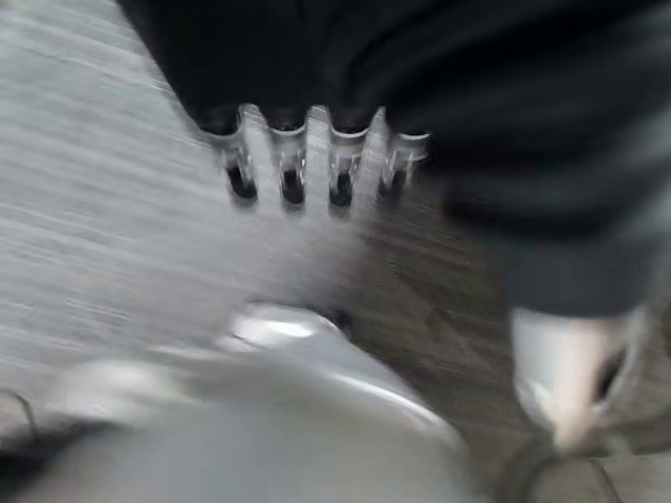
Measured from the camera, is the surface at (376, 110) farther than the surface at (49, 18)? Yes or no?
No
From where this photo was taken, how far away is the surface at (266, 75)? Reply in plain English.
The surface at (266, 75) lies at roughly 0.067 metres from the camera.
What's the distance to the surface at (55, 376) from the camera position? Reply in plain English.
The depth of the surface at (55, 376) is 0.552 metres.
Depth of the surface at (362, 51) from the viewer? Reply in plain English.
Relative to the camera, the surface at (362, 51) sits at a depth of 0.061 metres.
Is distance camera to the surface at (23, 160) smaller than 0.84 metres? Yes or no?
Yes
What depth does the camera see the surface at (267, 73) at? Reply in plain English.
The z-distance from the camera to the surface at (267, 73) is 0.066 metres.
